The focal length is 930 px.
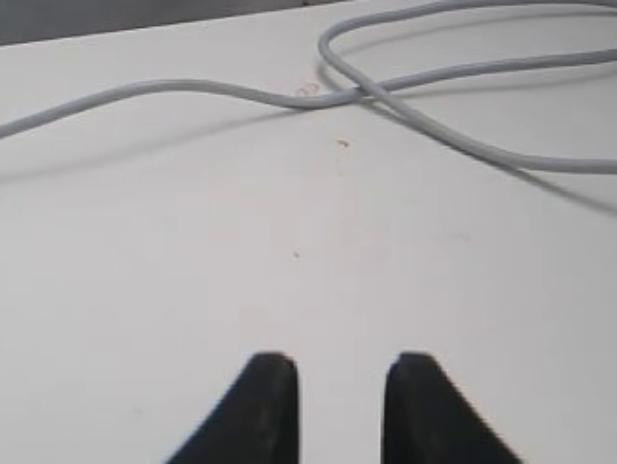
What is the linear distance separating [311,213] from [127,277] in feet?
0.304

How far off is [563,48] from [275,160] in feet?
0.658

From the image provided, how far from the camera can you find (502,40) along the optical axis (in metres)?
0.583

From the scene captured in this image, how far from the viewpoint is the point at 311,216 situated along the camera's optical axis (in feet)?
1.479

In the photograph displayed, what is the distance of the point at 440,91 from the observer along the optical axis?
0.537 m

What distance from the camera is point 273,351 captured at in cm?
37.7

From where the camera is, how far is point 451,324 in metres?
0.379

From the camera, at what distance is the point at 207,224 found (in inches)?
17.90

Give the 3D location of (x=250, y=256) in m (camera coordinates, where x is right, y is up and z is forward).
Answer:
(-0.027, -0.011, 0.430)

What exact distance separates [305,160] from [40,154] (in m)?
0.153

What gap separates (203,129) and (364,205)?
0.125 m

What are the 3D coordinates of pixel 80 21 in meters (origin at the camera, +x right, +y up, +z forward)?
(-0.234, 0.216, 0.960)

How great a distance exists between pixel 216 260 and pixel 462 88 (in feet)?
0.644

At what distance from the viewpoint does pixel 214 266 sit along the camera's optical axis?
16.86 inches

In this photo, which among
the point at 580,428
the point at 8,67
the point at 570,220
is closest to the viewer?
the point at 580,428

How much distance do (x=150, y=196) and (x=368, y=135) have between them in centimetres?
12.1

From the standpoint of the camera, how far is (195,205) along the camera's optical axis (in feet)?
1.540

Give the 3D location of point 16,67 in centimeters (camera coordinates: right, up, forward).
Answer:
(-19.5, 11.0, 62.5)

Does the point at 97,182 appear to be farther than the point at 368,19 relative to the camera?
No

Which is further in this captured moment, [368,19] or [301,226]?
[368,19]

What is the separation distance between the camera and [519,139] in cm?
48.7

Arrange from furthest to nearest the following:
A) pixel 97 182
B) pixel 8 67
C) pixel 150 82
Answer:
1. pixel 8 67
2. pixel 150 82
3. pixel 97 182

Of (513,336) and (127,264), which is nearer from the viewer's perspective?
(513,336)
